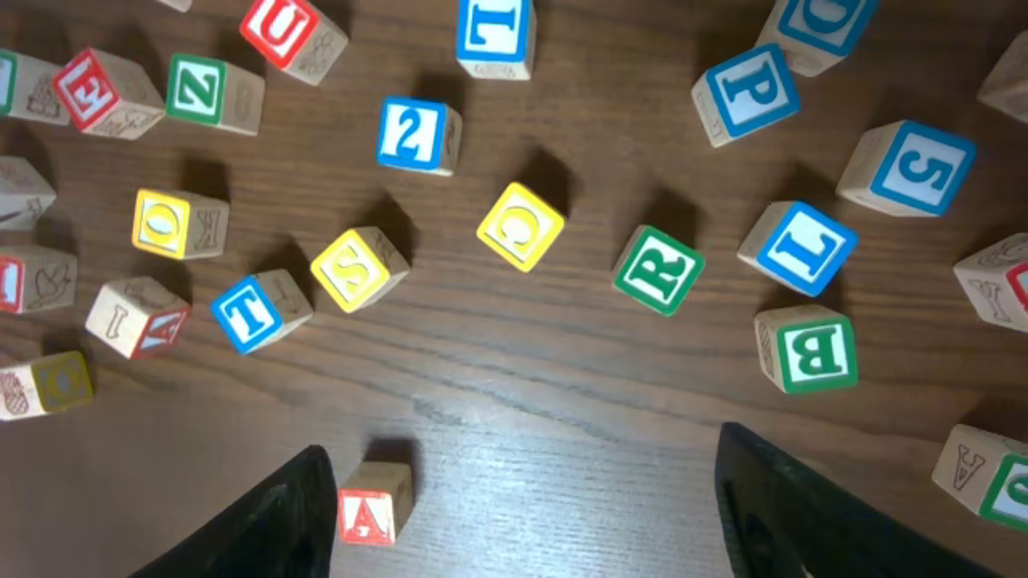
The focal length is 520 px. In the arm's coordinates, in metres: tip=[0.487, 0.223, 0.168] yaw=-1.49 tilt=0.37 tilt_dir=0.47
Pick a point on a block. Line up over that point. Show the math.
Block: pixel (797, 248)
Spot straight below the gripper: (560, 327)
Offset right in the image ~ 0.099 m
Offset up in the image ~ 0.041 m
Image right, in the arm's axes = (cos(yaw), sin(yaw)) = (cos(-1.49), sin(-1.49)) = (0.081, -0.997)
Image up, in the arm's axes = (-sin(yaw), cos(yaw)) = (0.997, 0.081)
Move = offset right * image right + offset up * image up = 0.099 * (0.081, -0.997) + 0.041 * (0.997, 0.081) = (0.049, -0.095) m
New position = tip + move = (0.487, 0.223) + (0.049, -0.095) = (0.536, 0.128) m
Distance to move = sqrt(0.049**2 + (-0.095)**2) = 0.107 m
Lined up before the move (within 0.02 m)? 0.107 >= 0.02, so no
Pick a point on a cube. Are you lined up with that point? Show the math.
Cube: pixel (911, 161)
Spot straight below the gripper: (560, 327)
Offset right in the image ~ 0.139 m
Offset up in the image ~ 0.076 m
Image right, in the arm's axes = (cos(yaw), sin(yaw)) = (cos(-1.49), sin(-1.49)) = (0.081, -0.997)
Image up, in the arm's axes = (-sin(yaw), cos(yaw)) = (0.997, 0.081)
Move = offset right * image right + offset up * image up = 0.139 * (0.081, -0.997) + 0.076 * (0.997, 0.081) = (0.087, -0.132) m
New position = tip + move = (0.487, 0.223) + (0.087, -0.132) = (0.574, 0.091) m
Distance to move = sqrt(0.087**2 + (-0.132)**2) = 0.158 m
Lined up (within 0.02 m)? 0.158 >= 0.02, so no
